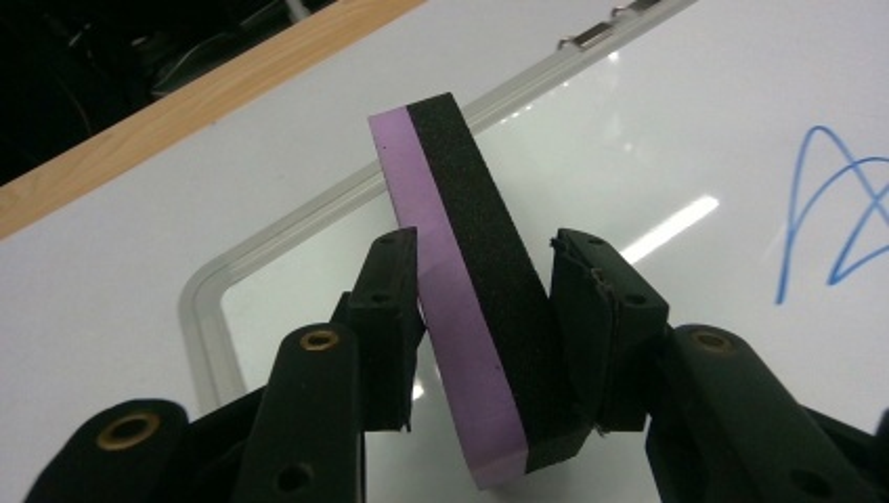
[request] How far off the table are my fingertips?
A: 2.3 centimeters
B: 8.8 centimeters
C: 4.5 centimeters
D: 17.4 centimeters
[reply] C
